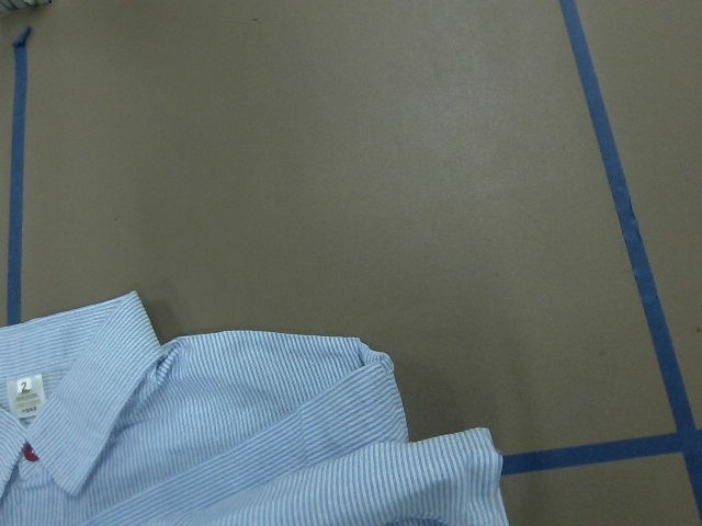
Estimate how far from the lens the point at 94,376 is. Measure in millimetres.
308 millimeters

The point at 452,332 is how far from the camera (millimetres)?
298 millimeters

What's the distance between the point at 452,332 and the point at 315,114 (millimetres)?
170 millimeters

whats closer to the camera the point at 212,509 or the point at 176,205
The point at 212,509

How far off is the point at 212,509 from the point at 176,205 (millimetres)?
189 millimeters

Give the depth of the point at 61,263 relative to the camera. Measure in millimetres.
338 millimeters

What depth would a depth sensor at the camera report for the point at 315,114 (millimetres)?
343 millimeters

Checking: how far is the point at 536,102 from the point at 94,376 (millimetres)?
325 millimeters

